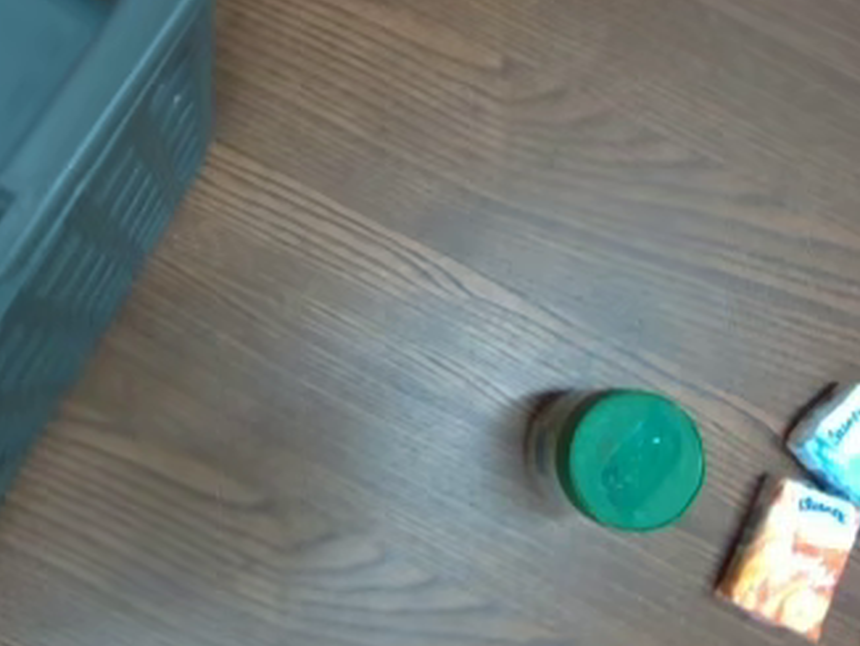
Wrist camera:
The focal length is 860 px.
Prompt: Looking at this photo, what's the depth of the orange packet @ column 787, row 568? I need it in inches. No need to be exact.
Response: ~18 inches

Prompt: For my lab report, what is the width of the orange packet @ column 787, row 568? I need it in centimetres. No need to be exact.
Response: ~5 centimetres

